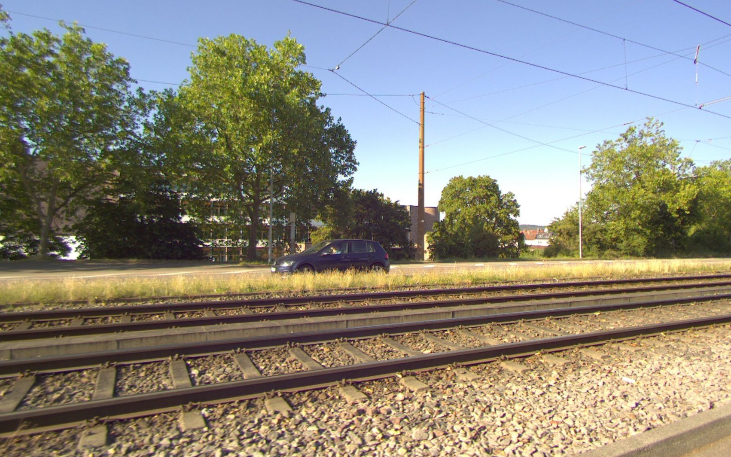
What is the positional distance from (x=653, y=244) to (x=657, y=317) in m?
50.0

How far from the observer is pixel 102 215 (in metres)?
23.8

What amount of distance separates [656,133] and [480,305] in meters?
48.6

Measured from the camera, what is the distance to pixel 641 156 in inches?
1743

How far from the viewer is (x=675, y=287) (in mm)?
10770

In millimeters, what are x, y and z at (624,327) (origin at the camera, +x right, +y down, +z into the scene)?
(3707, 1363, 6146)

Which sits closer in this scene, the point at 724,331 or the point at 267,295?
the point at 724,331

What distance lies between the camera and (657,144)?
45859 mm

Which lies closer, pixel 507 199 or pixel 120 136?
pixel 120 136

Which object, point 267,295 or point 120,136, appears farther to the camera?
point 120,136

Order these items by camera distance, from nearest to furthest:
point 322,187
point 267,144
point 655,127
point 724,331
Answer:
point 724,331 < point 267,144 < point 322,187 < point 655,127

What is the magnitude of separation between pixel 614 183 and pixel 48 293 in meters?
53.6

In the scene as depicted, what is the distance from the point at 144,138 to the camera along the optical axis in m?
26.9

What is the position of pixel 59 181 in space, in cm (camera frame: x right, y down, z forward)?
(-1726, -256, 2345)

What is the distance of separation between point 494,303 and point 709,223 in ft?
228

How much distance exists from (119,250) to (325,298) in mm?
20924

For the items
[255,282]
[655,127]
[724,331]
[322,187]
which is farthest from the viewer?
[655,127]

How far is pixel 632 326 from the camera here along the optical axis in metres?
6.19

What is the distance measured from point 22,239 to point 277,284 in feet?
79.8

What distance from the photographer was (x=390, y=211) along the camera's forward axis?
41465 mm

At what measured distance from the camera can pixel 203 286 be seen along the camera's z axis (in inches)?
368

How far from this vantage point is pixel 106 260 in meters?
21.9

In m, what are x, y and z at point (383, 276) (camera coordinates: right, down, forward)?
(0.49, 1.29, 11.75)
